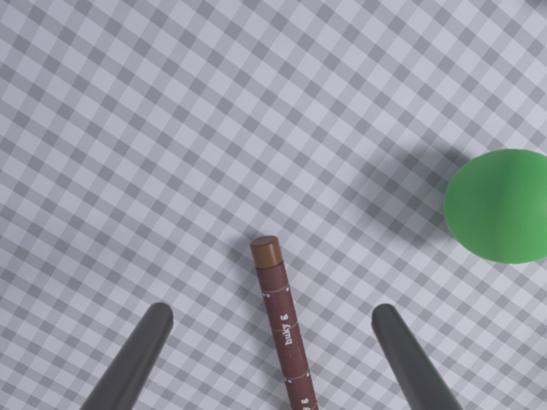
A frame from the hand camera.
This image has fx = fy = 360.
Question: wrist camera vertical offset from the tool axis to the spot at x=251, y=178
[a] down by 37 mm [b] up by 37 mm
Answer: b

Question: sideways and vertical correction to aim the gripper at the marker?
[a] right by 6 mm, then down by 42 mm [b] right by 6 mm, then up by 42 mm
Answer: a

Question: I'd like the distance from the camera to the spot at x=344, y=139.
[a] 198 mm [b] 1258 mm [c] 366 mm [d] 679 mm
Answer: a

Question: Operator question: how far should I jog the arm left/right and up/down to center on the ball?
[a] right by 99 mm, then down by 32 mm [b] left by 99 mm, then up by 32 mm [c] left by 99 mm, then down by 32 mm [d] right by 99 mm, then up by 32 mm
Answer: d

Question: Are my fingertips within 100 mm of the spot at x=18, y=47?
[a] Yes [b] No
Answer: b

Question: Is the spot at x=251, y=178 sitting left or right of the fingertips?
[a] left [b] right
Answer: a

